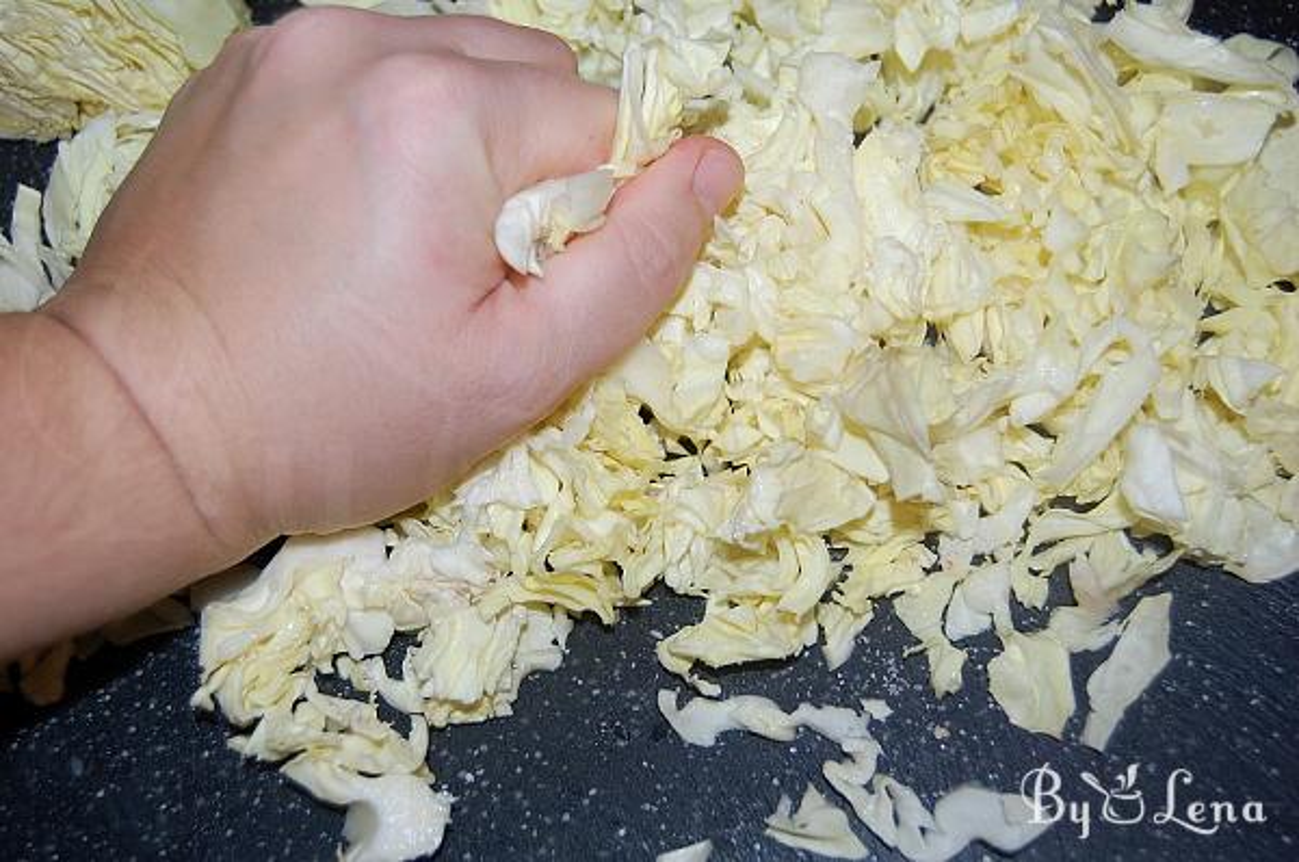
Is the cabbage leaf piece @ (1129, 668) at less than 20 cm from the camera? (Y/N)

N

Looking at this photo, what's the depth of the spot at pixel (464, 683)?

39.8 cm

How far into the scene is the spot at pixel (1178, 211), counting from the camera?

42.8 cm

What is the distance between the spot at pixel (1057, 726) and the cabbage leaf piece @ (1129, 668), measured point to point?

1.9 cm

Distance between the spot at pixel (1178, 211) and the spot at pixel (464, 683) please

18.0 cm

